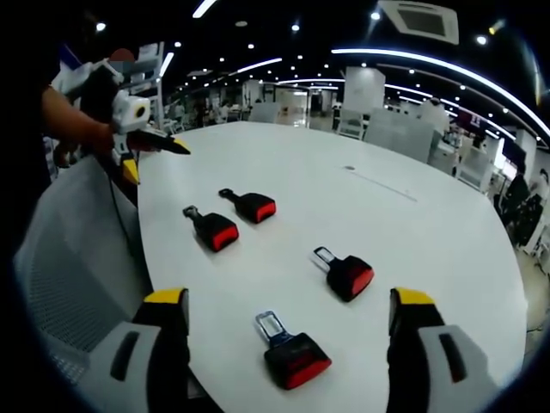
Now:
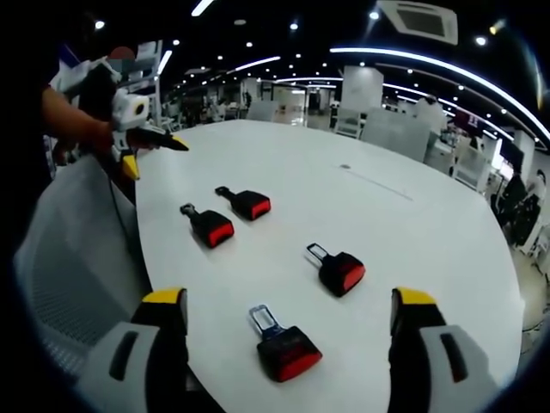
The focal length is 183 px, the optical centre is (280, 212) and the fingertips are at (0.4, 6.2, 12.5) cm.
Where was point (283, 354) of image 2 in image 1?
[291, 362]
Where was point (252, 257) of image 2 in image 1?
[257, 261]
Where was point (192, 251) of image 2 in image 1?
[195, 254]
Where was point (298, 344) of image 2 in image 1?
[307, 351]
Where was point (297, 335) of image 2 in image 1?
[306, 342]
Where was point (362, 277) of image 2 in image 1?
[370, 281]
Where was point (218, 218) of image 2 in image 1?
[222, 221]
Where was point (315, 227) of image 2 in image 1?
[320, 228]
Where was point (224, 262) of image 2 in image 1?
[229, 266]
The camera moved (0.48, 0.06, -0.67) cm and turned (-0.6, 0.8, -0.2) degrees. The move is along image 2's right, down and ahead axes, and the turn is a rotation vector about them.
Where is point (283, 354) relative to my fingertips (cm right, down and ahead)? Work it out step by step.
Same point in image 1: (291, 362)
Lens distortion: too large to triangulate
Depth by eye ≈ 12.3 cm
Right of the camera ≈ 0.2 cm
Down from the camera ≈ 12.4 cm
Offset = (right, down, depth) - fingertips = (0.2, 12.4, 12.3) - (0.4, 6.2, 12.5) = (-0.2, 6.2, -0.2) cm
Between the fingers? no
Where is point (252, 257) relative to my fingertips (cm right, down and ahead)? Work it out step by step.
Same point in image 1: (257, 261)
Lens distortion: small
Corrected for the turn = (257, 261) rotated by (0.6, -0.8, 0.2) degrees = (254, 259)
Disparity in x = 254 - 252 = 2 px, too small to triangulate
Depth by eye ≈ 25.3 cm
Right of the camera ≈ -4.1 cm
Down from the camera ≈ 6.5 cm
Offset = (right, down, depth) - fingertips = (-4.1, 6.5, 25.3) - (0.4, 6.2, 12.5) = (-4.5, 0.3, 12.8) cm
Between the fingers? no
